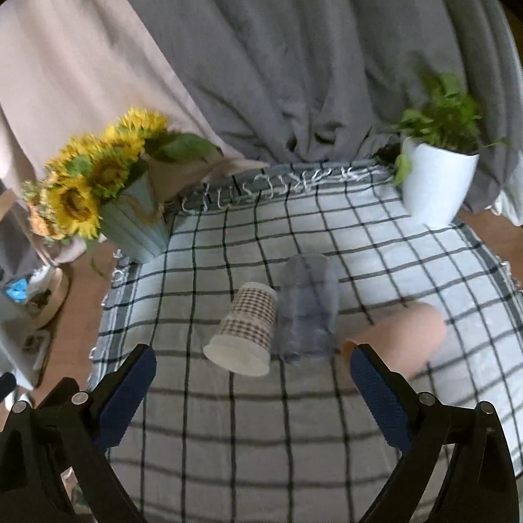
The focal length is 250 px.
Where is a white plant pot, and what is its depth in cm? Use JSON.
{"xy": [437, 184], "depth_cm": 28.1}
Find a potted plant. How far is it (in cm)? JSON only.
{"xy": [95, 189], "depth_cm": 25.8}
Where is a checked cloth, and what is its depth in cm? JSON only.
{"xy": [215, 445], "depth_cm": 22.7}
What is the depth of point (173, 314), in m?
0.358
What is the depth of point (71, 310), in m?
0.437
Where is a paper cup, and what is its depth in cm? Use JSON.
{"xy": [240, 347], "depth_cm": 23.7}
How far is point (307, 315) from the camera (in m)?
0.248
